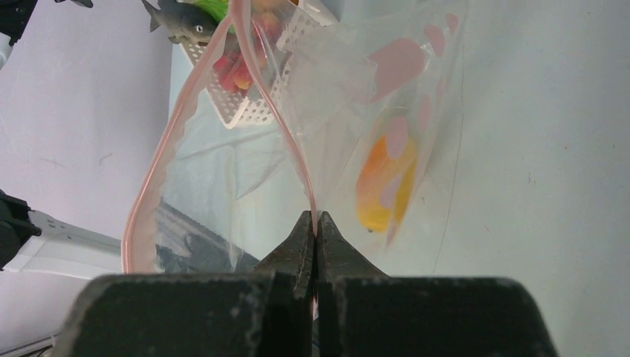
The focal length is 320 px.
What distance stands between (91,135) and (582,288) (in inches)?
33.63

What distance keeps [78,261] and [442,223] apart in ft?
1.480

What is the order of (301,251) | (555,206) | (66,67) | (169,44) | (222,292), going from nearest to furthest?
(222,292), (301,251), (555,206), (66,67), (169,44)

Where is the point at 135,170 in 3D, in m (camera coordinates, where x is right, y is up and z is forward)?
(-0.444, 0.023, 0.775)

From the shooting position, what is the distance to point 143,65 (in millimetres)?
731

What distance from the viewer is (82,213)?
71.2cm

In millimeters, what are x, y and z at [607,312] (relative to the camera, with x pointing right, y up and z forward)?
(242, -110, 264)

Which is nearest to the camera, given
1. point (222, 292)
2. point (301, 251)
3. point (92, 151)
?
point (222, 292)

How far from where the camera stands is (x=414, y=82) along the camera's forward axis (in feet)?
1.184

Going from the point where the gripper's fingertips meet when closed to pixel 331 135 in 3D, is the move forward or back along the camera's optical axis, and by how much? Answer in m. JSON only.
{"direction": "forward", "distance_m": 0.224}

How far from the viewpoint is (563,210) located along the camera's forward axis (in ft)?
0.917

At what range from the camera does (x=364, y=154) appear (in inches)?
14.74

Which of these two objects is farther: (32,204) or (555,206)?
(32,204)

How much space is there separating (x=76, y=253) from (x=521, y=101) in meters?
0.534

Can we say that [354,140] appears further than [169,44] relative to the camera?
No

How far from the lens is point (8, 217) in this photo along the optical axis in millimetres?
338

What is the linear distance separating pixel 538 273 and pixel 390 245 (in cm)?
15.0

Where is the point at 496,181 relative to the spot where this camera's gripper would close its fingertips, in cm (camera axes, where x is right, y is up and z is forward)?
(17.7, 1.5, 16.4)

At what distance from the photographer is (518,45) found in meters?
0.296

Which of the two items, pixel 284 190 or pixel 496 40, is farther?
pixel 284 190

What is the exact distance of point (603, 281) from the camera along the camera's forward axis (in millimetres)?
265

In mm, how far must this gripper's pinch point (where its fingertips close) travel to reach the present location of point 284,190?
364

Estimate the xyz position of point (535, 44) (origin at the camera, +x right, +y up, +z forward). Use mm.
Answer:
(198, 123, 287)

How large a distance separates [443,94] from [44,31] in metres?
0.721

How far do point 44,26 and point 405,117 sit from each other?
27.10 inches

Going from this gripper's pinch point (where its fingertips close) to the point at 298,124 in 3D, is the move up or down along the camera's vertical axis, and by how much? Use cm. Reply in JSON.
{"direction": "up", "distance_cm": 8.1}

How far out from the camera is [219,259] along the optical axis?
0.624m
